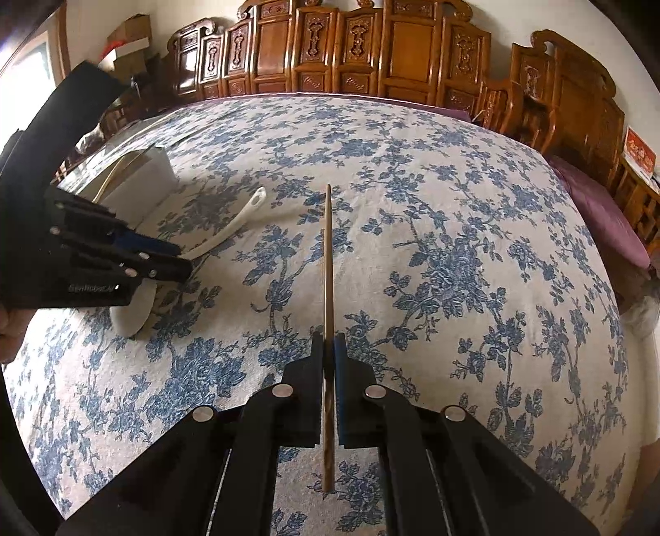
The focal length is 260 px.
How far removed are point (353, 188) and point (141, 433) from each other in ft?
0.869

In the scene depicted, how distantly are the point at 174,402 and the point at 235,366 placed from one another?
46 millimetres

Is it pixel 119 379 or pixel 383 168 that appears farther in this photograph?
pixel 383 168

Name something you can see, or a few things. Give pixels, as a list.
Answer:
- chopstick (328,264)

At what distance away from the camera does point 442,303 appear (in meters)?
0.156

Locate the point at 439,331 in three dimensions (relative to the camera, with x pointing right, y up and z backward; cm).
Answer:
(6.8, -3.9, -14.3)

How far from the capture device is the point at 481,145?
348mm

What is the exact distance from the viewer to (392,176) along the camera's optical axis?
0.839 feet

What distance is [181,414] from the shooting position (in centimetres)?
11.0

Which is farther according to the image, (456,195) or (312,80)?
(312,80)

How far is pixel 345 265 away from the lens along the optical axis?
17.8 centimetres

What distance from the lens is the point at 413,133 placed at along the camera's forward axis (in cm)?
35.1

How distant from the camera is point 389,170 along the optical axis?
0.265 metres

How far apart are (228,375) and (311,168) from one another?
0.738 ft

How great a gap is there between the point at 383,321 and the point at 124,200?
270mm

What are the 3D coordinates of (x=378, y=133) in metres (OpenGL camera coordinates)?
(0.073, 0.204, -0.343)

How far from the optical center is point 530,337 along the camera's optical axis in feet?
0.442

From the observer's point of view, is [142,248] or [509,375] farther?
[142,248]
